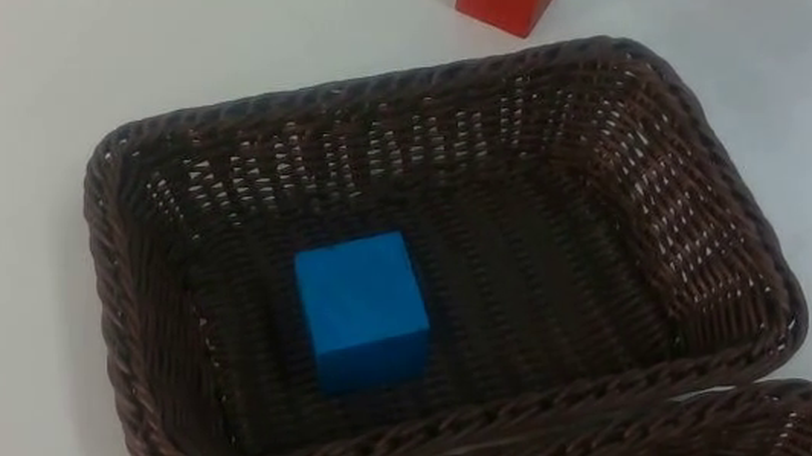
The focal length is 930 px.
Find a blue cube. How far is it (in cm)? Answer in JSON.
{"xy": [360, 311], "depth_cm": 39.4}
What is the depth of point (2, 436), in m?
0.427
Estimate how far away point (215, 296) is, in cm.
45.5
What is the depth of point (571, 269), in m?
0.474
